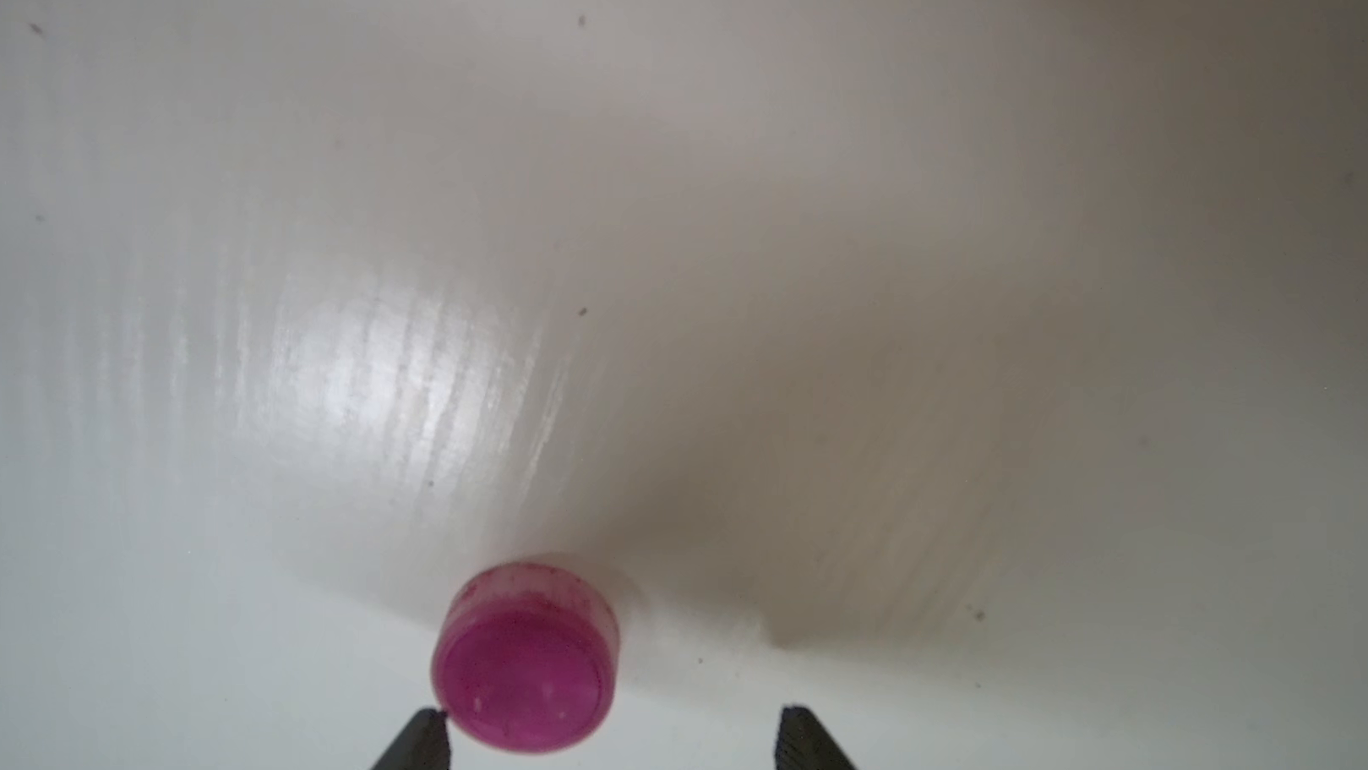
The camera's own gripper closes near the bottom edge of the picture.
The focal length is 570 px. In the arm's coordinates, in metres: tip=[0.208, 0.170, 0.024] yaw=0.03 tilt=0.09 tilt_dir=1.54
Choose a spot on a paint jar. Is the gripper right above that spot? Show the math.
Paint jar: at (525, 658)
Where the gripper would land: (604, 722)
Gap right in the picture ≈ -0.014 m
Gap up in the picture ≈ 0.012 m
Picture right, in the arm's axes = (cos(yaw), sin(yaw)) = (cos(0.03), sin(0.03)) = (1.000, 0.030)
Picture up, in the arm's axes = (-sin(yaw), cos(yaw)) = (-0.030, 1.000)
Move = gap right × picture right + gap up × picture up = -0.014 × (1.000, 0.030) + 0.012 × (-0.030, 1.000) = (-0.014, 0.012) m
Target = tip + move = (0.208, 0.170) + (-0.014, 0.012) = (0.194, 0.182) m
Length of the move = √((-0.014)² + 0.012²) = 0.018 m
Lined up (within 0.02 m)? 0.018 < 0.02, so yes
